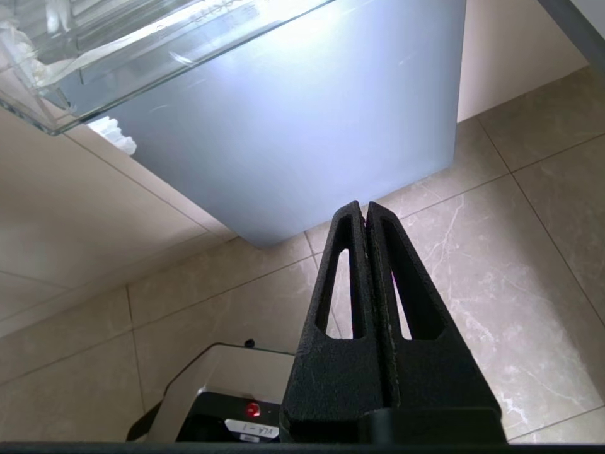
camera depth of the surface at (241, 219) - 104.1 cm
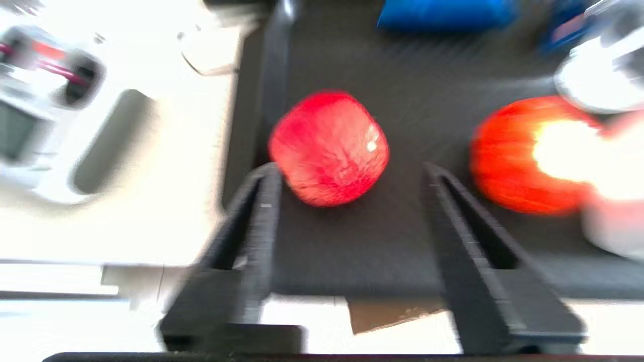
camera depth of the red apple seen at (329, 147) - 22.8 cm
